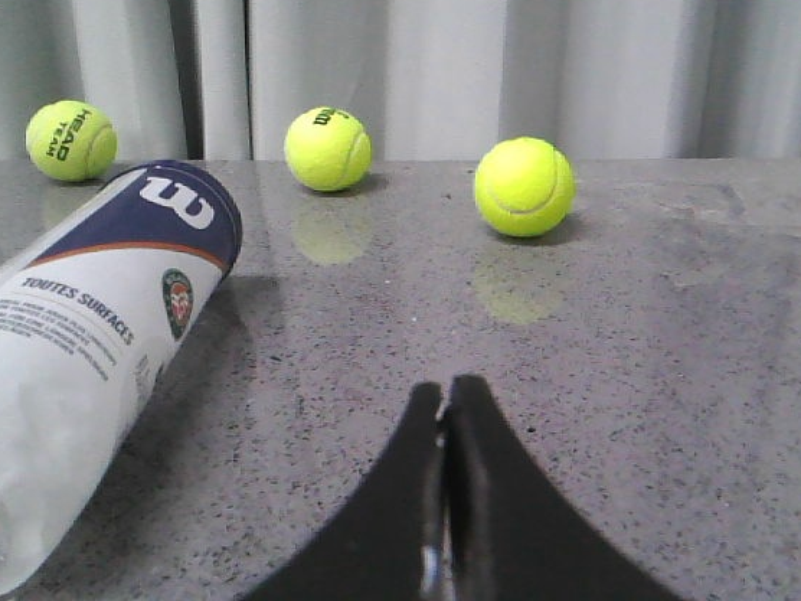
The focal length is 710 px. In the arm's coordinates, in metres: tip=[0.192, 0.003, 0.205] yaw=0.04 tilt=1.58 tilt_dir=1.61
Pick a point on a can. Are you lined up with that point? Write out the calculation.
Can: pixel (98, 304)
Spot straight below the gripper: below the image
Error right in the image: about -0.125 m
Error up in the image: about 0.121 m
Image right, in the arm's axes = (cos(yaw), sin(yaw)) = (cos(0.04), sin(0.04)) = (0.999, 0.040)
Image up, in the arm's axes = (-sin(yaw), cos(yaw)) = (-0.040, 0.999)
Move = error right * image right + error up * image up = -0.125 * (0.999, 0.040) + 0.121 * (-0.040, 0.999) = (-0.130, 0.116) m
Target = tip + move = (0.192, 0.003) + (-0.130, 0.116) = (0.062, 0.119) m
Distance to move = sqrt((-0.130)^2 + 0.116^2) = 0.174 m
Lined up (within 0.02 m)? 0.174 >= 0.02, so no
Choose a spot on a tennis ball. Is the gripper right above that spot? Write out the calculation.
Tennis ball: pixel (525, 179)
Spot straight below the gripper: below the image
Error right in the image: about 0.038 m
Error up in the image: about 0.333 m
Image right, in the arm's axes = (cos(yaw), sin(yaw)) = (cos(0.04), sin(0.04)) = (0.999, 0.040)
Image up, in the arm's axes = (-sin(yaw), cos(yaw)) = (-0.040, 0.999)
Move = error right * image right + error up * image up = 0.038 * (0.999, 0.040) + 0.333 * (-0.040, 0.999) = (0.025, 0.334) m
Target = tip + move = (0.192, 0.003) + (0.025, 0.334) = (0.217, 0.337) m
Distance to move = sqrt(0.025^2 + 0.334^2) = 0.335 m
Lined up (within 0.02 m)? 0.335 >= 0.02, so no
